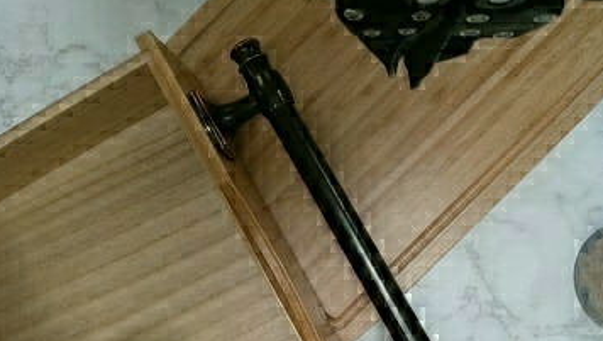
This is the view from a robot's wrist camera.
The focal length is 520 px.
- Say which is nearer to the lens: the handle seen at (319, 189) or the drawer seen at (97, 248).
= handle
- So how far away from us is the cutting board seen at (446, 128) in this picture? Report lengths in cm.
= 43.6
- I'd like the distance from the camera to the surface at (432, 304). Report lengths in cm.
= 43.6
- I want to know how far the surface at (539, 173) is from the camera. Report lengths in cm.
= 43.7
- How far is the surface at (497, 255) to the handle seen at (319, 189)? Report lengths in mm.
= 174
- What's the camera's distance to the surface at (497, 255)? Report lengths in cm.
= 43.4
